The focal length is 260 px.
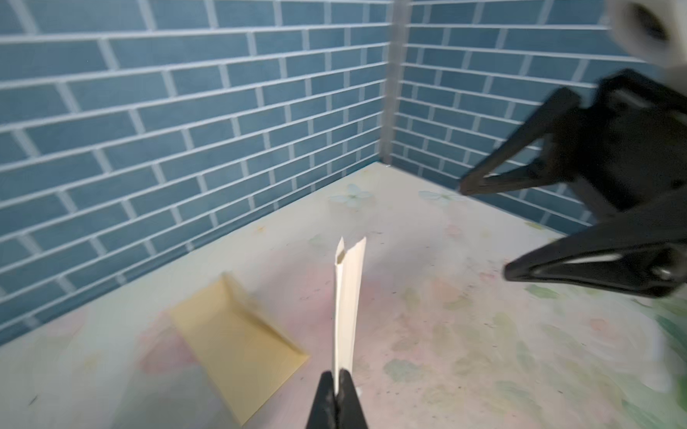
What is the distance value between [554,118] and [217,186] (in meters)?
0.535

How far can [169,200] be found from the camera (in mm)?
475

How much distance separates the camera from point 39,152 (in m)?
0.337

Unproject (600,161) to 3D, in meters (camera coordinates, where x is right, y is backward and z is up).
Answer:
(0.166, -0.178, 0.032)

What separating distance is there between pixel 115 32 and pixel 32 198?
0.242m

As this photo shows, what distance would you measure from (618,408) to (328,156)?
67.4 centimetres

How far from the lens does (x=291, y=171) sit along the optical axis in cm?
65.9

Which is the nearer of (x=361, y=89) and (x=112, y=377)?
(x=112, y=377)

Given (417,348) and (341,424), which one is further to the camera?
(417,348)

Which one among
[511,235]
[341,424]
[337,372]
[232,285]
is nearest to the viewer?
[341,424]

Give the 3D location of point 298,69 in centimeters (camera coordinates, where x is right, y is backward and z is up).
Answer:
(-9.7, -57.0, 28.6)

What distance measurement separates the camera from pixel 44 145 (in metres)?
0.340

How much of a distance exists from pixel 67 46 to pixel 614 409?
79.6 centimetres

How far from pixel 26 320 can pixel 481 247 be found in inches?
31.89

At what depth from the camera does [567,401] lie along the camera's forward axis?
318 millimetres

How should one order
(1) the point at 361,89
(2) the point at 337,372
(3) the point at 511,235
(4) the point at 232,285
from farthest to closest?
(1) the point at 361,89 > (3) the point at 511,235 > (4) the point at 232,285 > (2) the point at 337,372

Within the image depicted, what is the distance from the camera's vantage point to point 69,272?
1.321ft

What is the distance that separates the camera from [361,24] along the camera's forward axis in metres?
0.647

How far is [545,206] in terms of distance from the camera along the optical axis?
0.641 metres

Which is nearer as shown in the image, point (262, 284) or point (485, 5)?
point (262, 284)

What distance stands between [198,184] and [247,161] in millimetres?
109

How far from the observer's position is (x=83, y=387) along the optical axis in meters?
0.310

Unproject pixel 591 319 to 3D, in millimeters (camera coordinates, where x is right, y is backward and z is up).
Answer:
(389, -413, -154)
